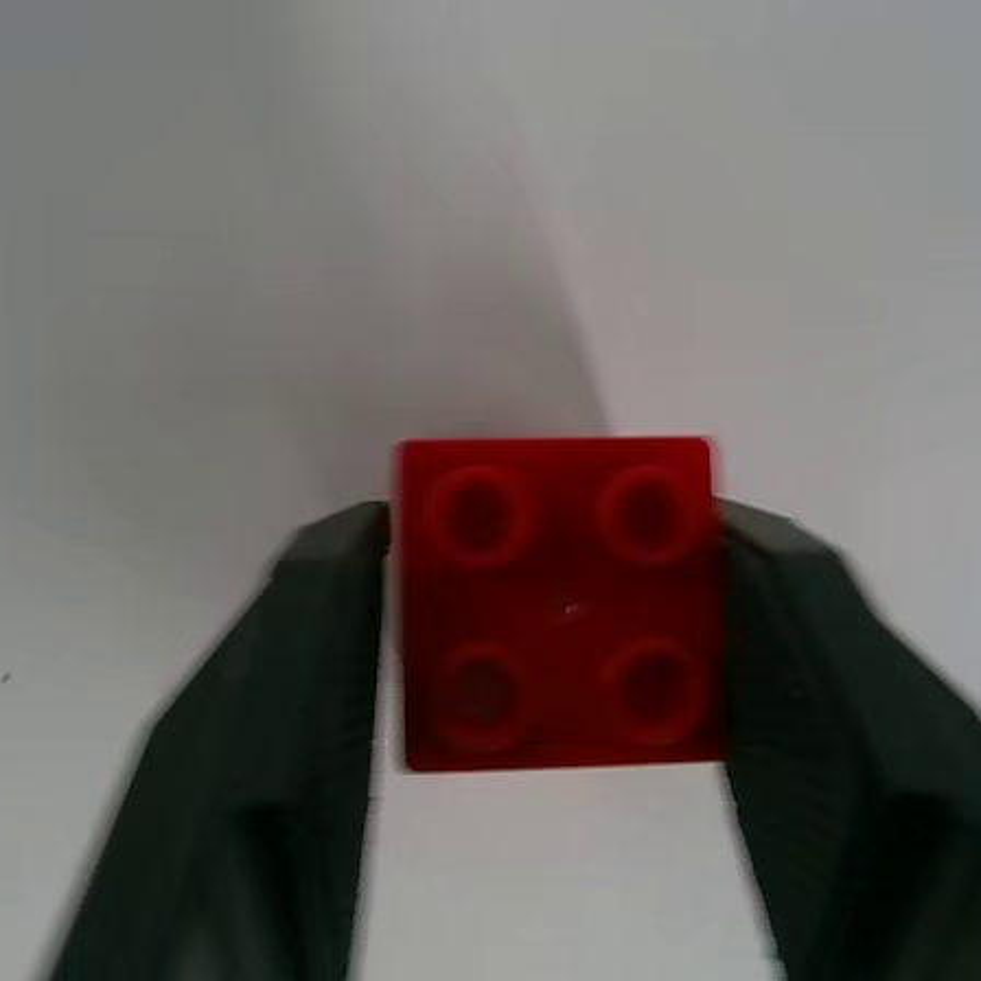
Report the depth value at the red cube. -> 0.082 m.
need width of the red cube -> 0.030 m.
